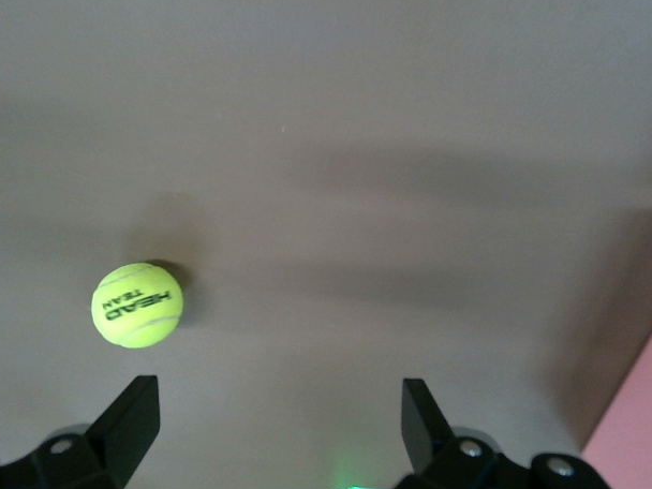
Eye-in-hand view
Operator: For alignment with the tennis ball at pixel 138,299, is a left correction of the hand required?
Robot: yes
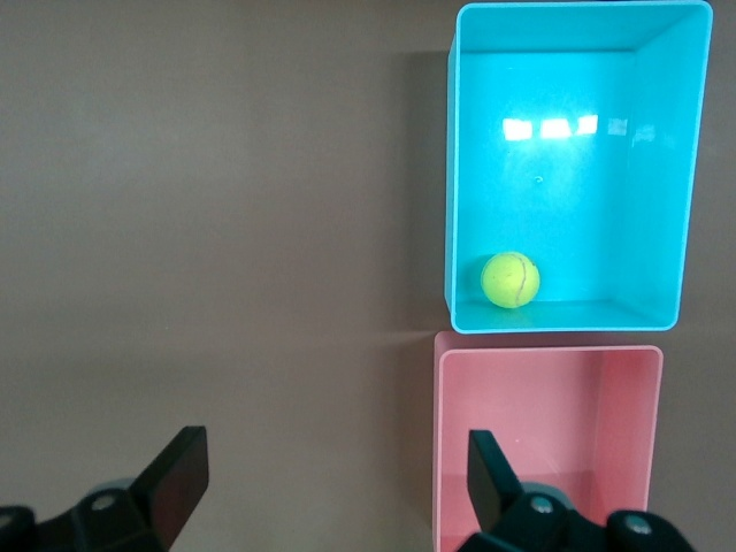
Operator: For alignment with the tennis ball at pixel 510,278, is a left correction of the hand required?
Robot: no
